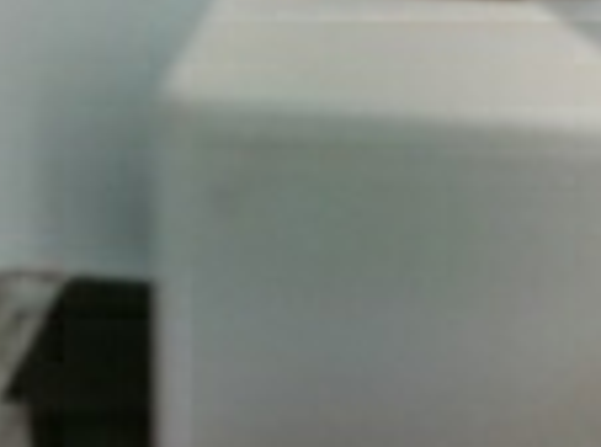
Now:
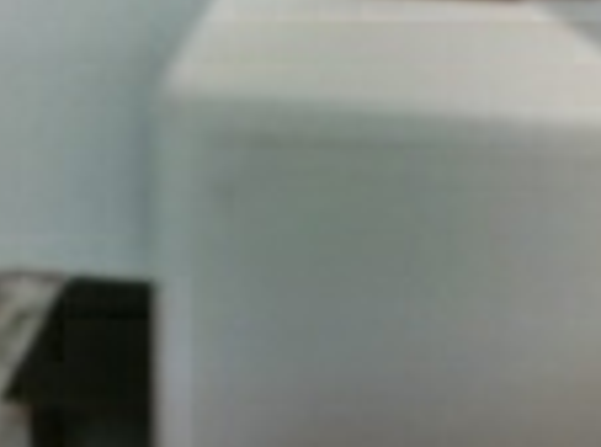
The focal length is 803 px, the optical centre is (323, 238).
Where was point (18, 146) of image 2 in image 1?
out of view
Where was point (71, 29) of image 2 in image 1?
out of view
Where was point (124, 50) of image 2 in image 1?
out of view
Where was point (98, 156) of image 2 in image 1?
[12, 63]
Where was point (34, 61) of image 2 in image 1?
out of view
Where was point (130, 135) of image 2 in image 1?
[51, 38]
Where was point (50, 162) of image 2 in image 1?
out of view
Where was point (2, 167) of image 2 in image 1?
out of view
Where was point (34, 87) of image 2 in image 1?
out of view
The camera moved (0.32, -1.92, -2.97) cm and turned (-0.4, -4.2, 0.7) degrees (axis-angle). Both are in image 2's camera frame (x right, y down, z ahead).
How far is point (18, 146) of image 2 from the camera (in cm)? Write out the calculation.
Same point in image 1: out of view, so can't triangulate
Depth by eye ≈ 22.7 cm
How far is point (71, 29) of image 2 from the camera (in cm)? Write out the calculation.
Same point in image 1: out of view, so can't triangulate
Depth by eye ≈ 21.6 cm
